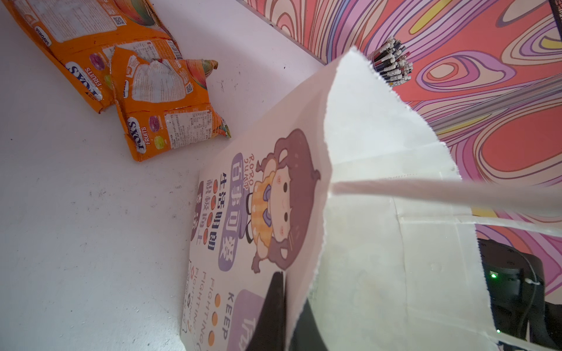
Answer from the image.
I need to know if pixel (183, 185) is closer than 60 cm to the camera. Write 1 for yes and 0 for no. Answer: 1
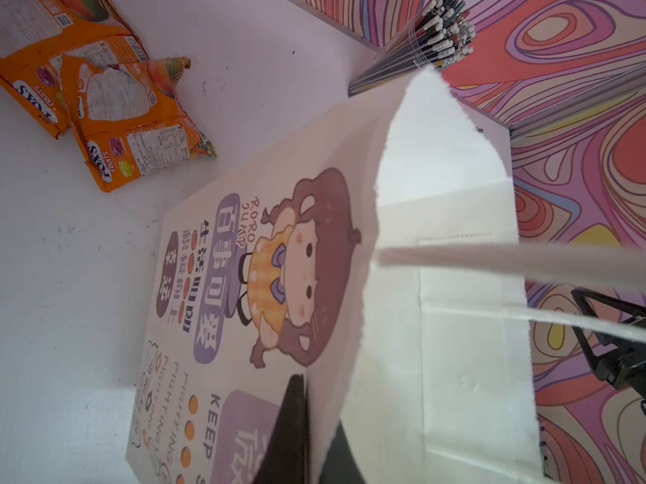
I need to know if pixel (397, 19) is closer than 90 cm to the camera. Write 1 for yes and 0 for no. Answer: 1
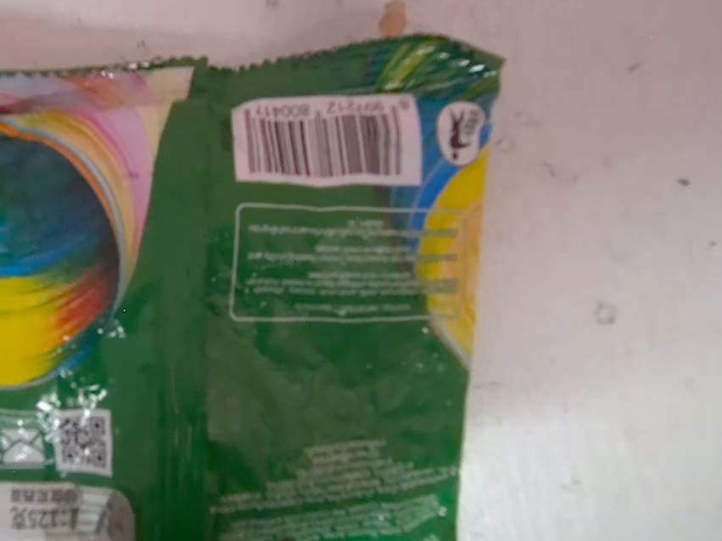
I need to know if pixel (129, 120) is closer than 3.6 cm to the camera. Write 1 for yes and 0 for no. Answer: 0
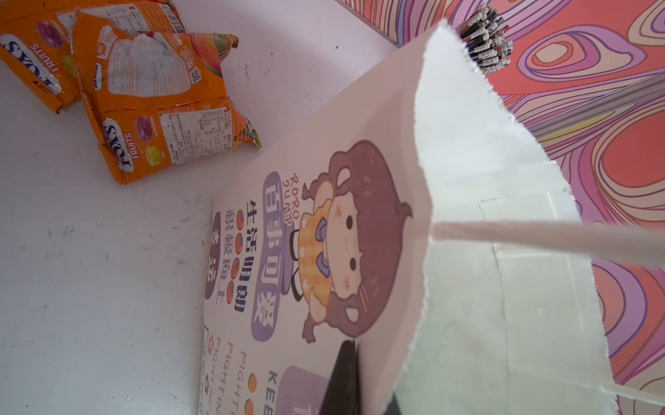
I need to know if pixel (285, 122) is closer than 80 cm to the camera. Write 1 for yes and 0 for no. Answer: 1
